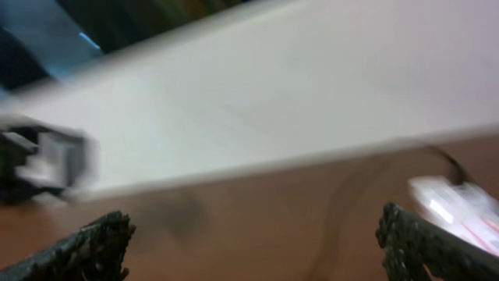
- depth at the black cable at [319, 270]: 32.6 centimeters
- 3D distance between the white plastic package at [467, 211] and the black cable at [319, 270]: 18.7 centimeters
